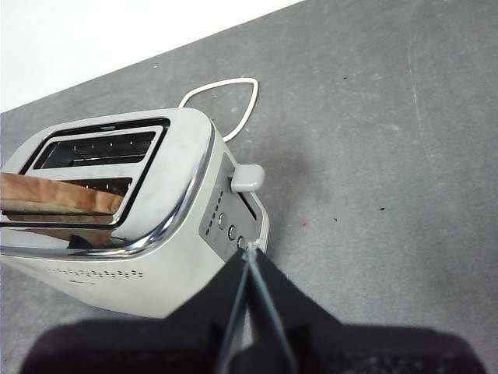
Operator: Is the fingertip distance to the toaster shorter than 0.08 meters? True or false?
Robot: False.
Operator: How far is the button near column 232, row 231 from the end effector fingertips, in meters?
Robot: 0.184 meters.
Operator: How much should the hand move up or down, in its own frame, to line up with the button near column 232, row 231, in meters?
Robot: Down: 0.081 meters.
